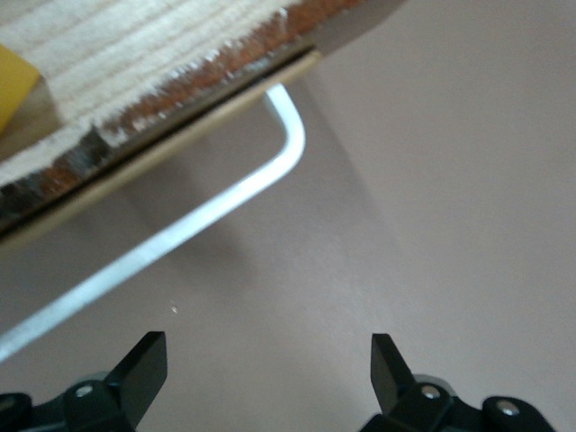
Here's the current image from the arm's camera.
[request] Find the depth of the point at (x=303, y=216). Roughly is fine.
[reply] ~30 cm
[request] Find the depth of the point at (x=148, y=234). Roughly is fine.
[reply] ~27 cm
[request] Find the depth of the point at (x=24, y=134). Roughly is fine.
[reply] ~17 cm
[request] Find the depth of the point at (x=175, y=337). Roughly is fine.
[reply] ~28 cm
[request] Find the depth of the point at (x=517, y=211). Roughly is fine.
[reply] ~34 cm
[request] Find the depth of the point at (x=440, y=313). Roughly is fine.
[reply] ~33 cm
